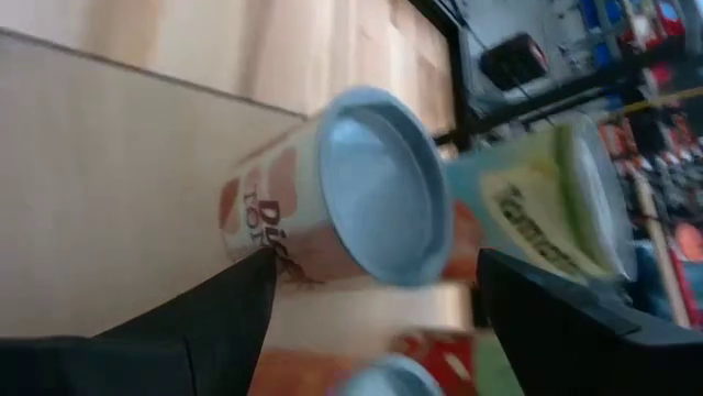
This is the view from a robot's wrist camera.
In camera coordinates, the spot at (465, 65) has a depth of 41.7 cm.
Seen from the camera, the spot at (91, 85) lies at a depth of 11.1 cm.
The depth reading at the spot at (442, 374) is 16.4 cm.
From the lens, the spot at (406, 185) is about 13.3 cm away.
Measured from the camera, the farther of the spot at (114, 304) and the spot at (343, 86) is the spot at (343, 86).
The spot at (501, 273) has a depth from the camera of 9.3 cm.
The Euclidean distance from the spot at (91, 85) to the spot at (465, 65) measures 39.5 cm.
